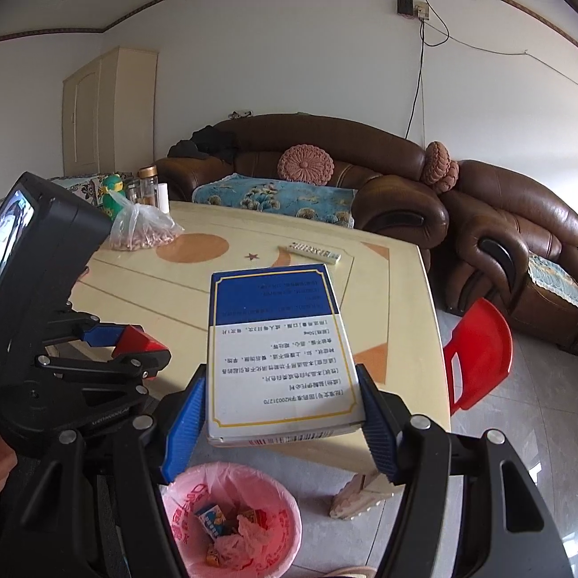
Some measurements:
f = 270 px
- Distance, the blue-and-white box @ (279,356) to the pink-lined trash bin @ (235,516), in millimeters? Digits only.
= 667
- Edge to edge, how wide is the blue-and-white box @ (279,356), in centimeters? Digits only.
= 6.0
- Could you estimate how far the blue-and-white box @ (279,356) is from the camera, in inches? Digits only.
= 4.4
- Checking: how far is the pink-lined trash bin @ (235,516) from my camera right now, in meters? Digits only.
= 0.518
